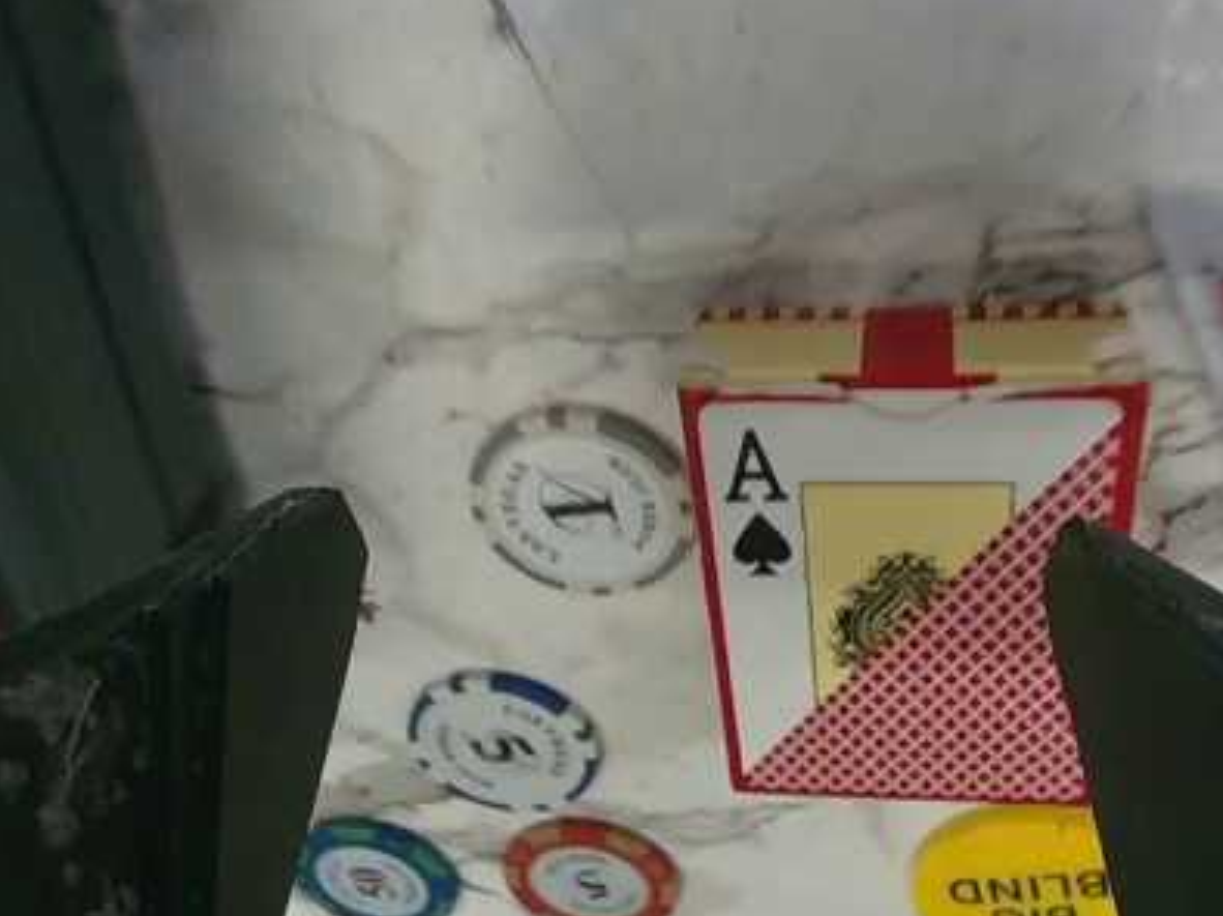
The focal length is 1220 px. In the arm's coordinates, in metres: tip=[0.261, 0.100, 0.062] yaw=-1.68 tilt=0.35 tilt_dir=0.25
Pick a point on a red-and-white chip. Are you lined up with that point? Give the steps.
Red-and-white chip: pixel (588, 877)
Where the gripper would land: (726, 414)
Error right in the picture ≈ -0.038 m
Error up in the picture ≈ -0.139 m
Picture right, in the arm's axes = (cos(yaw), sin(yaw)) = (cos(-1.68), sin(-1.68)) = (-0.109, -0.994)
Picture up, in the arm's axes = (-sin(yaw), cos(yaw)) = (0.994, -0.109)
Move = error right × picture right + error up × picture up = -0.038 × (-0.109, -0.994) + (-0.139) × (0.994, -0.109) = (-0.134, 0.053) m
Target = tip + move = (0.261, 0.100) + (-0.134, 0.053) = (0.127, 0.153) m
Length of the move = √((-0.134)² + 0.053²) = 0.144 m
Lined up (within 0.02 m)? 0.144 ≥ 0.02, so no
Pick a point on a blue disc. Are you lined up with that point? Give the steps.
Blue disc: pixel (367, 870)
Where the gripper would land: (726, 414)
Error right in the picture ≈ -0.091 m
Error up in the picture ≈ -0.145 m
Picture right, in the arm's axes = (cos(yaw), sin(yaw)) = (cos(-1.68), sin(-1.68)) = (-0.109, -0.994)
Picture up, in the arm's axes = (-sin(yaw), cos(yaw)) = (0.994, -0.109)
Move = error right × picture right + error up × picture up = -0.091 × (-0.109, -0.994) + (-0.145) × (0.994, -0.109) = (-0.134, 0.106) m
Target = tip + move = (0.261, 0.100) + (-0.134, 0.106) = (0.127, 0.206) m
Length of the move = √((-0.134)² + 0.106²) = 0.171 m
Lined up (within 0.02 m)? 0.171 ≥ 0.02, so no
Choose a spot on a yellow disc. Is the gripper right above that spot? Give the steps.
Yellow disc: pixel (1010, 880)
Where the gripper would land: (726, 414)
Error right in the picture ≈ 0.054 m
Error up in the picture ≈ -0.124 m
Picture right, in the arm's axes = (cos(yaw), sin(yaw)) = (cos(-1.68), sin(-1.68)) = (-0.109, -0.994)
Picture up, in the arm's axes = (-sin(yaw), cos(yaw)) = (0.994, -0.109)
Move = error right × picture right + error up × picture up = 0.054 × (-0.109, -0.994) + (-0.124) × (0.994, -0.109) = (-0.129, -0.040) m
Target = tip + move = (0.261, 0.100) + (-0.129, -0.040) = (0.132, 0.060) m
Length of the move = √((-0.129)² + (-0.040)²) = 0.135 m
Lined up (within 0.02 m)? 0.135 ≥ 0.02, so no
